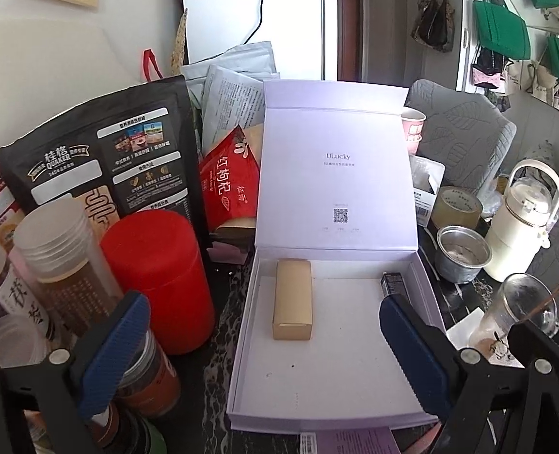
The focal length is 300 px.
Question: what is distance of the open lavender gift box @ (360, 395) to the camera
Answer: ~279 mm

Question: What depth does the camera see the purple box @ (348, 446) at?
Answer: ~216 mm

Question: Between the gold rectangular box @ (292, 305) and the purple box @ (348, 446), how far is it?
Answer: ~172 mm

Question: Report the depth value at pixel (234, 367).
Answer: ~259 mm

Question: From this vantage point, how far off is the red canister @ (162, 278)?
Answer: ~245 mm

